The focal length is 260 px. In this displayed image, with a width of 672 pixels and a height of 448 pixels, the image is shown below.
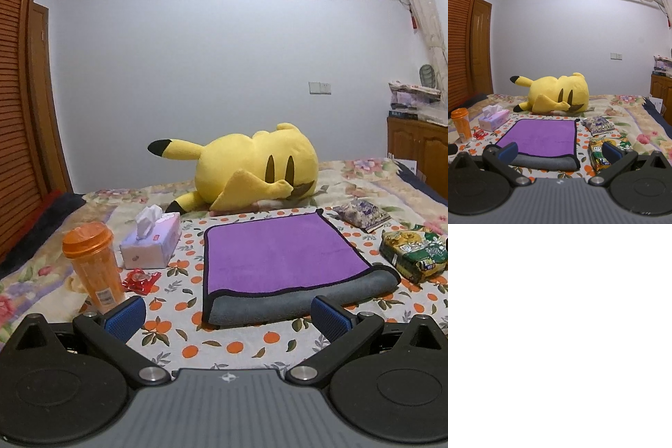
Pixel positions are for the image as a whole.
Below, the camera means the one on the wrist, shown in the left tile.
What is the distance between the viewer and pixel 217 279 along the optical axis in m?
0.426

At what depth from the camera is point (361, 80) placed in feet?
5.055

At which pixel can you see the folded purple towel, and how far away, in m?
(279,255), 0.478 m

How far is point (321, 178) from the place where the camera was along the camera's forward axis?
0.962m

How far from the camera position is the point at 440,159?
3.718 ft

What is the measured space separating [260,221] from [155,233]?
26.4 cm

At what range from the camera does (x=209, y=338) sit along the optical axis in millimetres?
314

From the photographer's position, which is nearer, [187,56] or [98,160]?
[187,56]

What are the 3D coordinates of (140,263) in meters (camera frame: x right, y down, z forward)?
(-0.164, 0.076, 0.484)

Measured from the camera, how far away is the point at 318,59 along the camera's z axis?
1498mm

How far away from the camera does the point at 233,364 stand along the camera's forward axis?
27.0cm

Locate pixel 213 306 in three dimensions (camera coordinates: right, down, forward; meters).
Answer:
(-0.014, 0.110, 0.335)

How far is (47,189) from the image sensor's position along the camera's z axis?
0.839m

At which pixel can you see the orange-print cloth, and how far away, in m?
(254,344), 0.296 m

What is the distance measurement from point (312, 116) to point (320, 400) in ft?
6.347

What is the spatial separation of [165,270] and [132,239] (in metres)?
0.091

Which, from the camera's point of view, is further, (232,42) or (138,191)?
(232,42)

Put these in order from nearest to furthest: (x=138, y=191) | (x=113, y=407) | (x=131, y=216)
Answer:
(x=113, y=407) < (x=131, y=216) < (x=138, y=191)

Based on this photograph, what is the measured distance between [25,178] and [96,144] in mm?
1131
